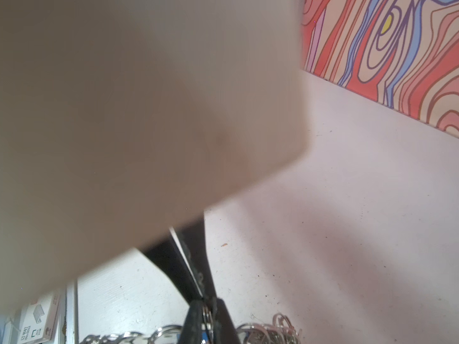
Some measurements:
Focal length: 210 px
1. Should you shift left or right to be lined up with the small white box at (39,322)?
left
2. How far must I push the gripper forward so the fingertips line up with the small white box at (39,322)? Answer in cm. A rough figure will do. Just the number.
11
